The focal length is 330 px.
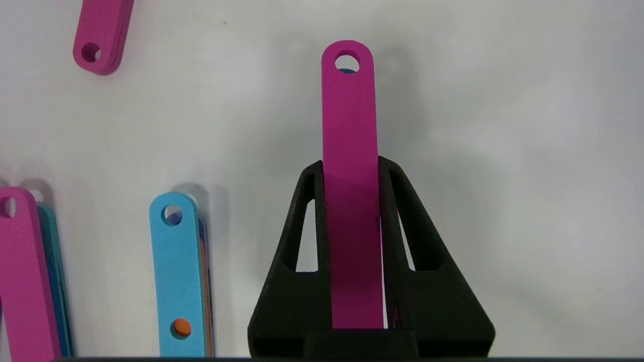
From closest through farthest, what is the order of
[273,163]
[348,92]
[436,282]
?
[436,282] → [348,92] → [273,163]

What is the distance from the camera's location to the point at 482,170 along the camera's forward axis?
0.485ft

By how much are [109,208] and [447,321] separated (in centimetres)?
15.4

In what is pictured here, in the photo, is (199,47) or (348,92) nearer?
(348,92)

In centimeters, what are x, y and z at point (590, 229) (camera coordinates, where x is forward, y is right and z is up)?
(14.5, 11.9, -2.0)

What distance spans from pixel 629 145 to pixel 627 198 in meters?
0.024

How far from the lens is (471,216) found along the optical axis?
0.148m

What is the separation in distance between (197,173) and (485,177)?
0.132 m

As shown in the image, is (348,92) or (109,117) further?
(109,117)

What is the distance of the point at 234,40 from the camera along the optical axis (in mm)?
153

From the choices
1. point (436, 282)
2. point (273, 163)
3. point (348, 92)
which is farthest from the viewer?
point (273, 163)

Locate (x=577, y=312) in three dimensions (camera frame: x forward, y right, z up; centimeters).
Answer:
(14.5, 11.3, -5.7)

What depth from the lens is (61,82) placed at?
15.6cm

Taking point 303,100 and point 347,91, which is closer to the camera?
point 347,91

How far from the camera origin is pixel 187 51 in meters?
0.154

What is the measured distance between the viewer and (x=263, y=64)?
152 millimetres

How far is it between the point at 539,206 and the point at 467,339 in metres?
0.105

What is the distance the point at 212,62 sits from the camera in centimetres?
15.3

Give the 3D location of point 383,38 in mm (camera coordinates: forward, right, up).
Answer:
(151, 27, 68)

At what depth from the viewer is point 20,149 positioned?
156 millimetres

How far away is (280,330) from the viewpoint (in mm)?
72

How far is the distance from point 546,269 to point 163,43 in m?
0.205
